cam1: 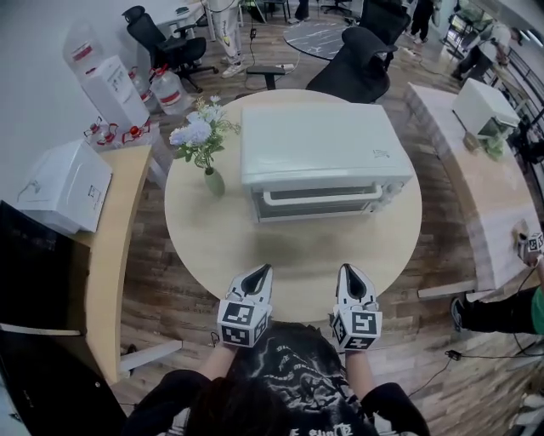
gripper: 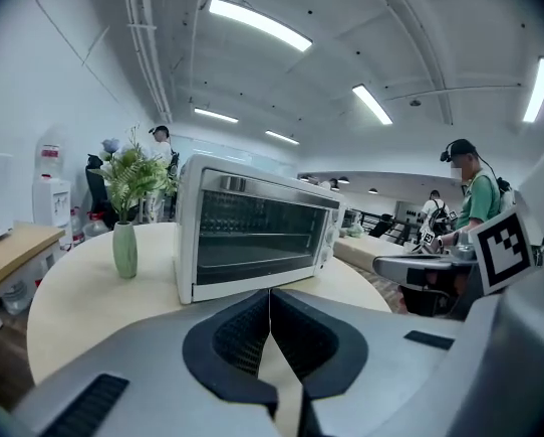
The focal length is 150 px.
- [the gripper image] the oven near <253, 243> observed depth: 0.3 m
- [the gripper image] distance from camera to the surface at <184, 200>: 0.2 m
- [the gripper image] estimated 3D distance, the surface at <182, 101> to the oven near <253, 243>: 6.0 m
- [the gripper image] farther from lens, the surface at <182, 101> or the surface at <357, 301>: The surface at <182, 101>
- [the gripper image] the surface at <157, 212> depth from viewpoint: 2.2 m
